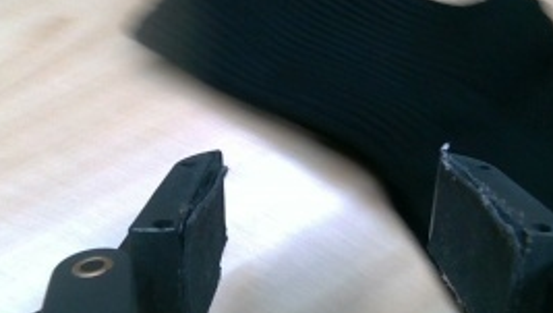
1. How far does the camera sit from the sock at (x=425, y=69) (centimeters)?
13.7 centimetres.
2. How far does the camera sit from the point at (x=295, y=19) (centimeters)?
15.8 centimetres.
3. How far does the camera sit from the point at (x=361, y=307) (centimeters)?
11.9 centimetres.
